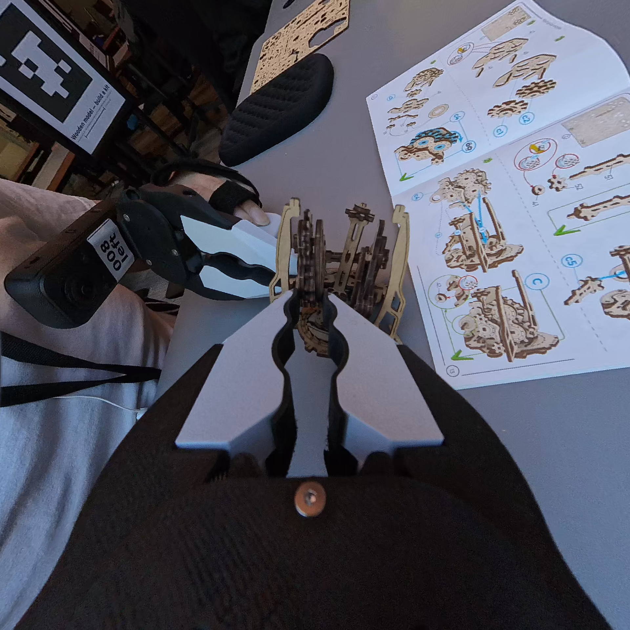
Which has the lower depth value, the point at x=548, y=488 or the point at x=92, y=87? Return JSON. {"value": "point at x=548, y=488"}
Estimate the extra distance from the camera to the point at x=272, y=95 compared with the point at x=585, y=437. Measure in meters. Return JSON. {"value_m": 0.249}
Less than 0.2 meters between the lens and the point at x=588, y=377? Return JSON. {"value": true}
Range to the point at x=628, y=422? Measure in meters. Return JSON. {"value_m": 0.108}
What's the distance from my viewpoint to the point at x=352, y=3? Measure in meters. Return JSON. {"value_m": 0.383}
